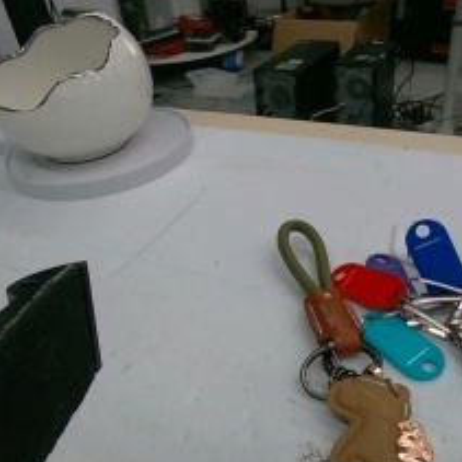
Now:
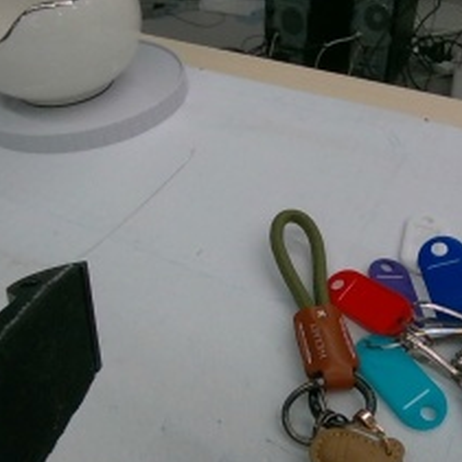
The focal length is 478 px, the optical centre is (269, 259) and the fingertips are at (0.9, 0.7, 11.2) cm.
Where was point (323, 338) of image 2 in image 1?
[330, 313]
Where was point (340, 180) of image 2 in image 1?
[335, 198]
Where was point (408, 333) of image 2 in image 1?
[404, 303]
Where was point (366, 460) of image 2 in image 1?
[377, 401]
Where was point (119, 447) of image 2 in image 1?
[159, 416]
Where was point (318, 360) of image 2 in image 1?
[328, 329]
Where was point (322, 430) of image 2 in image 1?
[337, 382]
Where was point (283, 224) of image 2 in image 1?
[287, 232]
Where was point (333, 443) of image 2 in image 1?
[347, 390]
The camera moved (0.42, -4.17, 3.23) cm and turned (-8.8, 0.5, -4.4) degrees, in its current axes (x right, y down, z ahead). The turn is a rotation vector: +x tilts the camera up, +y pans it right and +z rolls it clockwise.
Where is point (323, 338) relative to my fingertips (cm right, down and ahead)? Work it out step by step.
Match in image 1: (330, 313)
Lens distortion: small
Corrected for the turn = (330, 313) rotated by (8.8, -0.5, 4.4) degrees = (324, 244)
Shift in y = 244 − 338 = -94 px
Pixels from centre = 244 − 259 = -15 px
Depth = (focal length × move down − pixels from centre × move ahead) ÷ shift = (478 × (-4.17) − (-15) × 3.23) ÷ (-94) = (-1993.26 − (-48.45)) ÷ (-94) = -1944.81 ÷ (-94) = 20.7 cm
Right of the camera = (x − centre x) × depth ÷ focal length = (323 − 269) × 20.7 ÷ 478 = 2.3 cm
Down from the camera = (y − centre y) × depth ÷ focal length = (338 − 259) × 20.7 ÷ 478 = 3.4 cm
Offset = (right, down, depth) − fingertips = (2.3, 3.4, 20.7) − (0.9, 0.7, 11.2) = (1.4, 2.7, 9.5) cm
Would the fingertips close on that exact spot? no
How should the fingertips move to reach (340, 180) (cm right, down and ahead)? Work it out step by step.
Match in image 1: (335, 198)
Lens distortion: small
Corrected for the turn = (335, 198) rotated by (8.8, -0.5, 4.4) degrees = (340, 127)
Shift in y = 127 − 180 = -53 px
Pixels from centre = 127 − 259 = -132 px
Depth = (focal length × move down − pixels from centre × move ahead) ÷ shift = (478 × (-4.17) − (-132) × 3.23) ÷ (-53) = (-1993.26 − (-426.36)) ÷ (-53) = -1566.9 ÷ (-53) = 29.6 cm
Right of the camera = (x − centre x) × depth ÷ focal length = (340 − 269) × 29.6 ÷ 478 = 4.4 cm
Down from the camera = (y − centre y) × depth ÷ focal length = (180 − 259) × 29.6 ÷ 478 = -4.9 cm
Offset = (right, down, depth) − fingertips = (4.4, -4.9, 29.6) − (0.9, 0.7, 11.2) = (3.5, -5.6, 18.4) cm
Would the fingertips close on that exact spot? no
